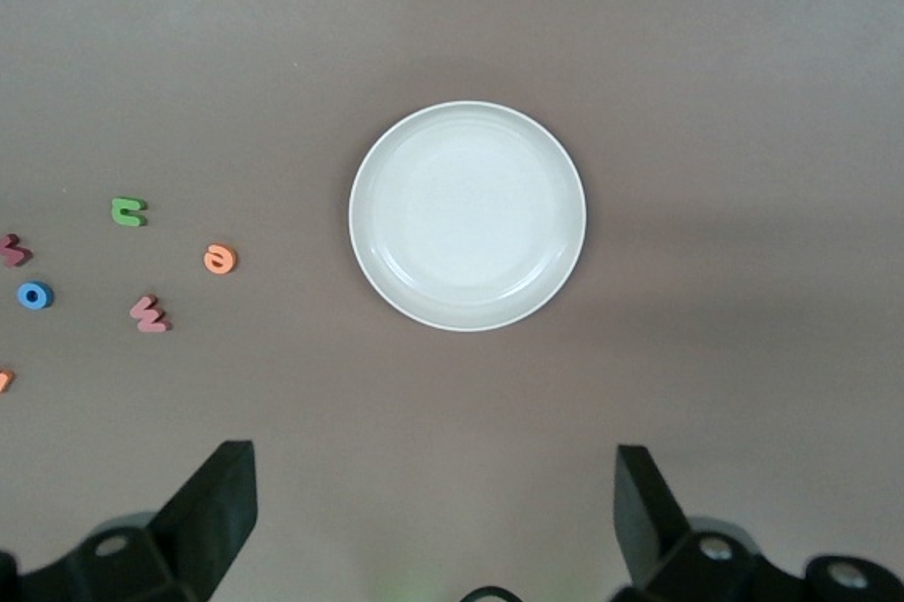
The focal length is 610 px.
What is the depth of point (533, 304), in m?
0.540
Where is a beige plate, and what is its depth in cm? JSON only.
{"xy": [467, 214], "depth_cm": 53.4}
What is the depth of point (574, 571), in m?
0.636
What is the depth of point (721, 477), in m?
0.607
